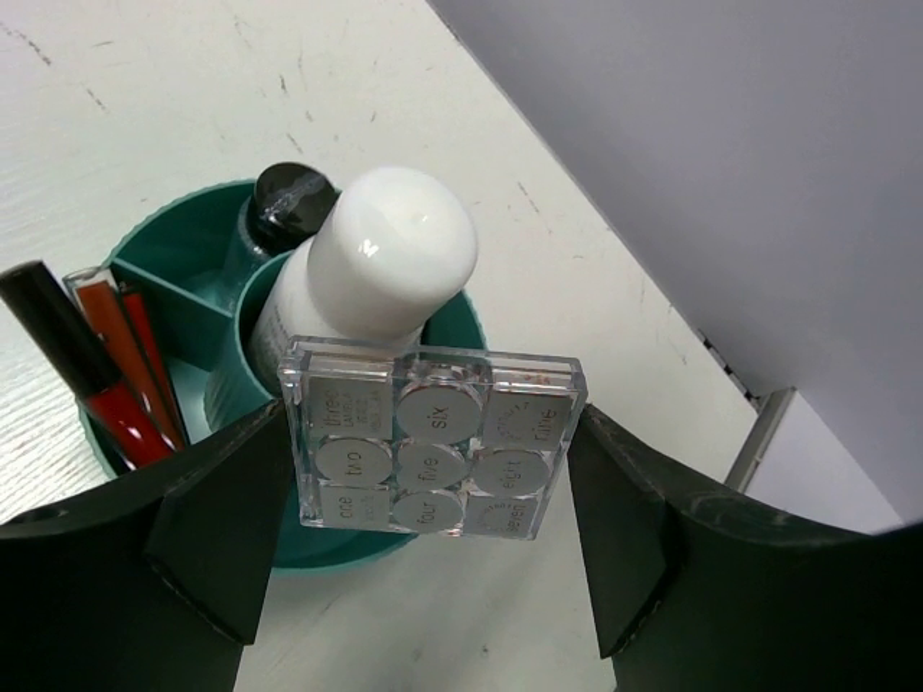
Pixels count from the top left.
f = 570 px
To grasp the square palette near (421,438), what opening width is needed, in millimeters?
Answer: 68
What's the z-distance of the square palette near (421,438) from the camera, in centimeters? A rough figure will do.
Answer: 14
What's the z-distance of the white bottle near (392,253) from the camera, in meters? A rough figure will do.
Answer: 0.13
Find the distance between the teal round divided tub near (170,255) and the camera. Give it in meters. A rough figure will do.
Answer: 0.22
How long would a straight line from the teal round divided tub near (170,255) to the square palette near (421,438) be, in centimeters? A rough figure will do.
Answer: 14
